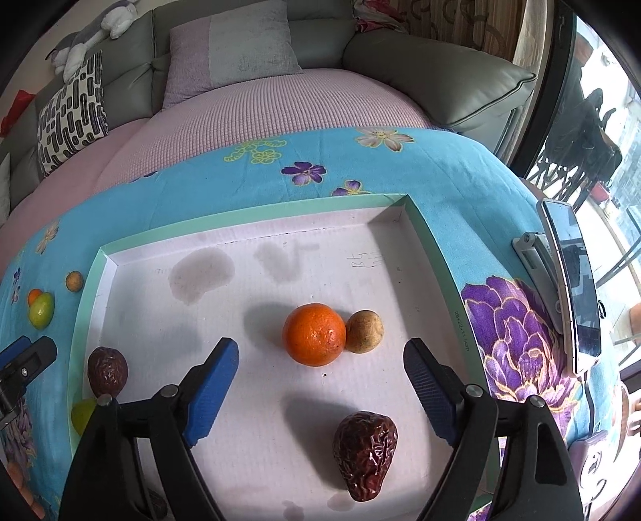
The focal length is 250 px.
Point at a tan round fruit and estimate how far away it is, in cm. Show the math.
Location: (364, 331)
Endpoints: (364, 353), (365, 309)
Size in the image = √((365 − 364)² + (353 − 309)²) = 44 px
True size ≈ 2.6 cm
Depth = focal length × true size ÷ size in the image = 250 × 2.6 ÷ 44 = 14.8 cm
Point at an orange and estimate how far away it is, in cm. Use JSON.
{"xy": [313, 334], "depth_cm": 12.4}
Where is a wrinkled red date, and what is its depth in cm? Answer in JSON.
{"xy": [367, 455], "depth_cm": 9.2}
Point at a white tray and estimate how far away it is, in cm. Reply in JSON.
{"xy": [249, 227], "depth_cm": 18.7}
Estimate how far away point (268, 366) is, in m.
0.144
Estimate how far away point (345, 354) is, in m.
0.147
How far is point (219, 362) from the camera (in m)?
0.088
